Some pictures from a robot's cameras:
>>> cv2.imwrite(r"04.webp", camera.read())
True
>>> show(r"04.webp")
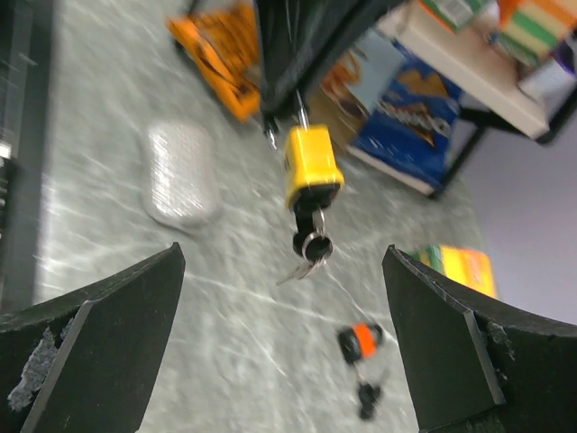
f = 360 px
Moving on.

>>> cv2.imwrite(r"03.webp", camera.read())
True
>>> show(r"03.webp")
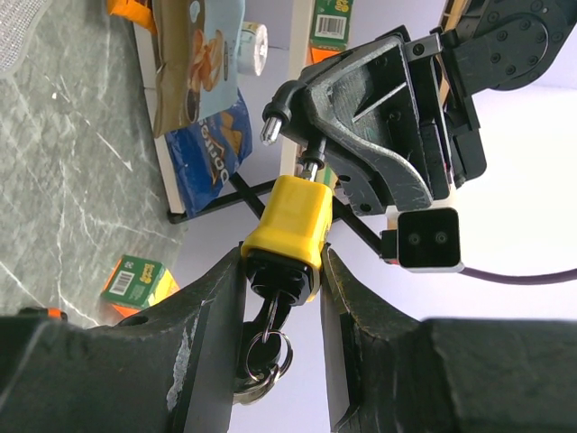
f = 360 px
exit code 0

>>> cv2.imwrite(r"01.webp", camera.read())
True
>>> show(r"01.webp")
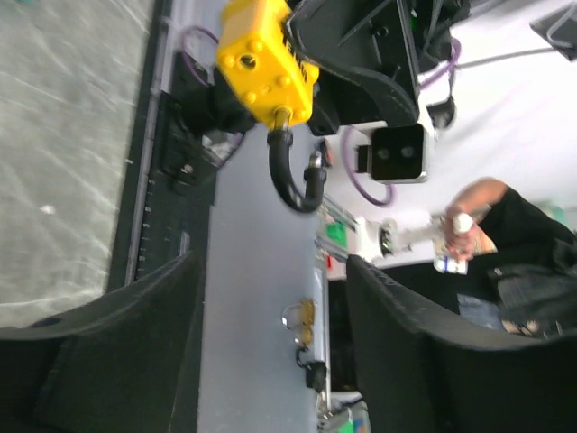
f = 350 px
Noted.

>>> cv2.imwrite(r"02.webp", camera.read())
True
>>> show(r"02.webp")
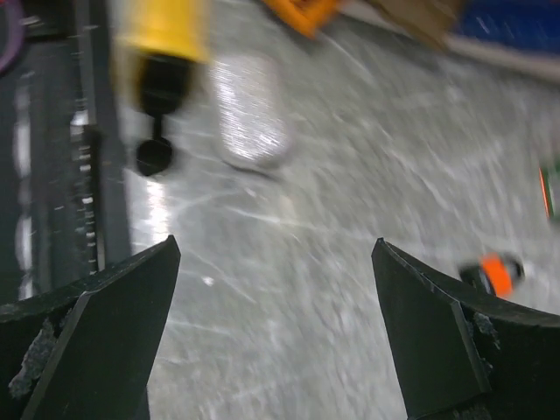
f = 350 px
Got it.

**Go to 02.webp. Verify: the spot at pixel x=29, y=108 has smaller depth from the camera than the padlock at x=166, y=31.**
nope

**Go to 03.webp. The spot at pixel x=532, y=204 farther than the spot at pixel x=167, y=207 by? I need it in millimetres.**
Close to 158 mm.

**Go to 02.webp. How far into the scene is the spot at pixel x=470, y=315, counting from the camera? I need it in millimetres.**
The camera is 74 mm from the spot at pixel x=470, y=315.

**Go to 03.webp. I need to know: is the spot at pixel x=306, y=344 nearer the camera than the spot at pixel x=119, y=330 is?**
nope

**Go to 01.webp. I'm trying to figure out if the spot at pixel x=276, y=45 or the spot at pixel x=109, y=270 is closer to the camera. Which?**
The spot at pixel x=276, y=45 is closer.

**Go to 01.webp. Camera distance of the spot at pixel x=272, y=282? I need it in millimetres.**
It's about 678 mm away.

